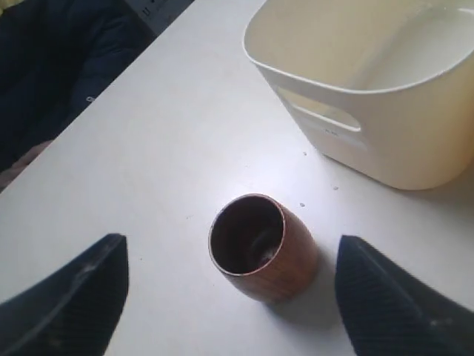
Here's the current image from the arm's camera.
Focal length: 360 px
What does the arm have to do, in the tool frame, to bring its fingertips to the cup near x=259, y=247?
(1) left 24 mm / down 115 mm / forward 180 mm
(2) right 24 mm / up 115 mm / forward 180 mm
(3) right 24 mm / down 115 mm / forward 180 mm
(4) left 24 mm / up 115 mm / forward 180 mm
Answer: 3
